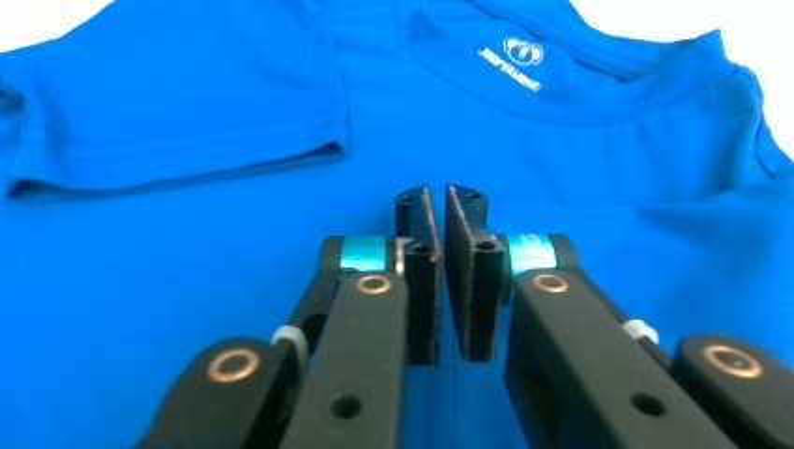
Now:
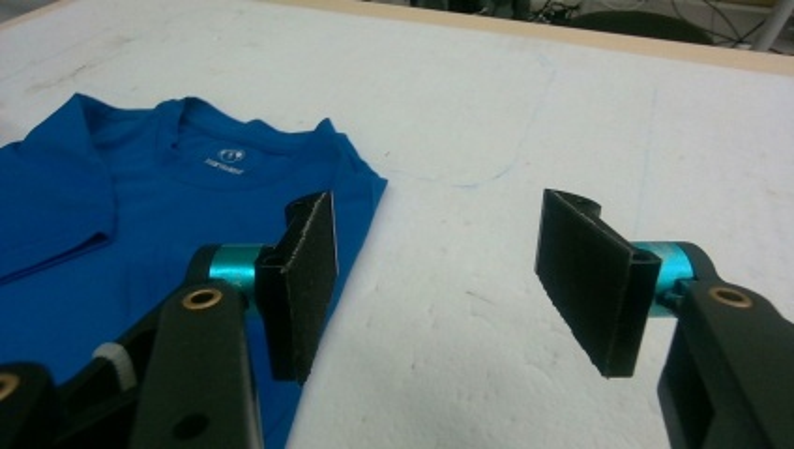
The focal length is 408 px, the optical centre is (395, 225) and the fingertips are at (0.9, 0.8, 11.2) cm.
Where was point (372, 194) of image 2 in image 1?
out of view
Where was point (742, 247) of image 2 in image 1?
out of view
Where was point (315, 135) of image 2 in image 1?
[682, 55]
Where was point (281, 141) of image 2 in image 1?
[602, 47]
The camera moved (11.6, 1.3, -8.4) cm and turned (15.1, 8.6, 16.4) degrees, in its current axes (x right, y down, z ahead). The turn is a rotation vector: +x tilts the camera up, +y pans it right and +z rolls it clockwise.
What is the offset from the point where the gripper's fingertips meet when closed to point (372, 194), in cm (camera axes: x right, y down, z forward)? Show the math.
Same point in image 1: out of view, so can't triangulate
Estimated depth ≈ 22.7 cm
Right of the camera = (x - centre x) · depth / focal length = (372 - 395) · 22.7 / 408 = -1.3 cm
Down from the camera = (y - centre y) · depth / focal length = (194 - 225) · 22.7 / 408 = -1.7 cm
Offset = (right, down, depth) - fingertips = (-1.3, -1.7, 22.7) - (0.9, 0.8, 11.2) = (-2.2, -2.5, 11.5) cm
Between the fingers? no
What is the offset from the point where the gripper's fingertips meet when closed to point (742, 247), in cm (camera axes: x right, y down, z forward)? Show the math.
Same point in image 1: out of view, so can't triangulate
Estimated depth ≈ 19.6 cm
Right of the camera ≈ 16.9 cm
Down from the camera ≈ 1.1 cm
Offset = (right, down, depth) - fingertips = (16.9, 1.1, 19.6) - (0.9, 0.8, 11.2) = (16.0, 0.3, 8.4) cm
Between the fingers? no
